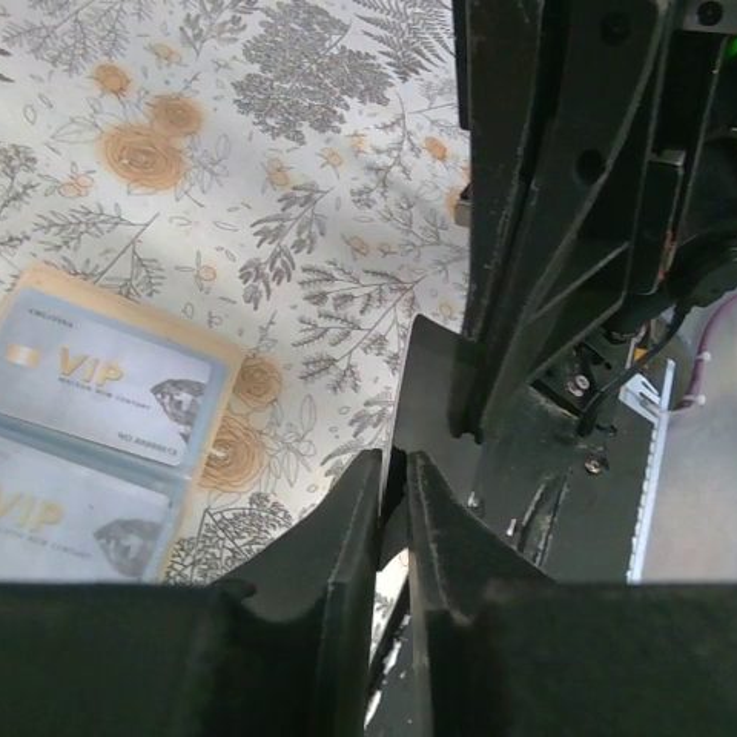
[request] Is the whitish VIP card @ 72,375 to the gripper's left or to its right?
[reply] I'm going with left.
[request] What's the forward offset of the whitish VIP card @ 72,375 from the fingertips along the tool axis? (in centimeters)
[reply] Something like 10.0 cm.
